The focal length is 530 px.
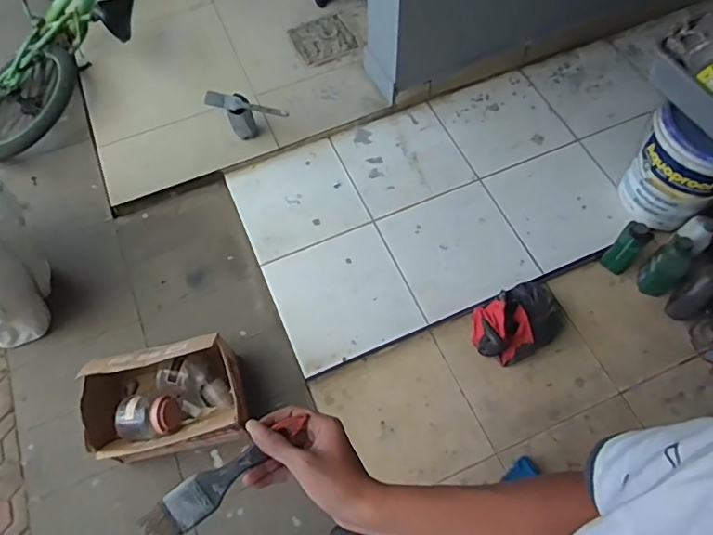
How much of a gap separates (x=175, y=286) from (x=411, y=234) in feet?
2.664

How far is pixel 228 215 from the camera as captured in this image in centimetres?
187.6

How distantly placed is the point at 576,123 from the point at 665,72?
54.8 cm

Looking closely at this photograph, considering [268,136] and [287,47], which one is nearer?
[268,136]

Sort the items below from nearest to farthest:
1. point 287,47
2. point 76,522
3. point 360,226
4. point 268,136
point 76,522
point 360,226
point 268,136
point 287,47

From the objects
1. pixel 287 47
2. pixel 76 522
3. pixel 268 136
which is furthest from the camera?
pixel 287 47

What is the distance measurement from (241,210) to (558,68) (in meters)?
1.387

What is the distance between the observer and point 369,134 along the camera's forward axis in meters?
1.999

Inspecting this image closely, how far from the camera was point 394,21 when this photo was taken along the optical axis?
1.831 meters

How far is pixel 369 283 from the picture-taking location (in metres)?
1.730

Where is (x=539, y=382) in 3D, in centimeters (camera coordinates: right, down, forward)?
(53.1, 33.2, 154.2)

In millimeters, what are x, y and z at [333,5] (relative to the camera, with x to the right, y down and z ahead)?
(-99, -1141, 2316)

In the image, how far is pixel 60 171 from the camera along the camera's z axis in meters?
2.024

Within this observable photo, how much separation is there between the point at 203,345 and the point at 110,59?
4.753 ft

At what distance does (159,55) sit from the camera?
2.194 m

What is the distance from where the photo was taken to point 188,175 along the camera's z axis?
6.460ft

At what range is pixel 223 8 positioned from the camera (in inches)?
95.52

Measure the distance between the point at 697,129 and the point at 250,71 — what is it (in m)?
1.634

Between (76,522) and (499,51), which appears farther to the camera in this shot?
(499,51)

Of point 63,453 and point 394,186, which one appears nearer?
point 63,453

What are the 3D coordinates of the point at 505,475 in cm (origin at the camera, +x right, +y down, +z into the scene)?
(40.6, 56.5, 145.0)

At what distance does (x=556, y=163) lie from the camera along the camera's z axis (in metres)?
1.914

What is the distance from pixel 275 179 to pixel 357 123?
402 millimetres
